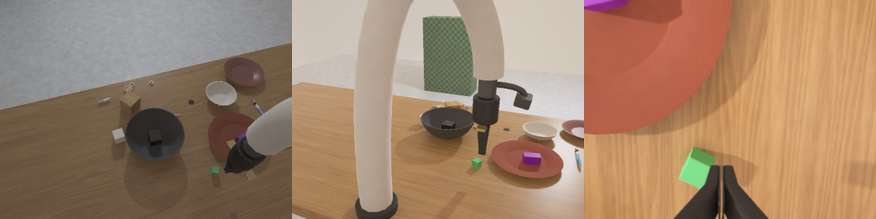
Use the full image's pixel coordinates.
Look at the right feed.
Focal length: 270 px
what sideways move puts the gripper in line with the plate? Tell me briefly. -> About 8.0 centimetres to the left.
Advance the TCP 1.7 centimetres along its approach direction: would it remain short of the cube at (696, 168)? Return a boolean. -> true
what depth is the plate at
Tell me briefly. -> 19.3 centimetres or so.
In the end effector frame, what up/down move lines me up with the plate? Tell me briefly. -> Around 7.5 centimetres up, I think.
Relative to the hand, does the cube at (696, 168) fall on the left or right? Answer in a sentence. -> I'm going with left.
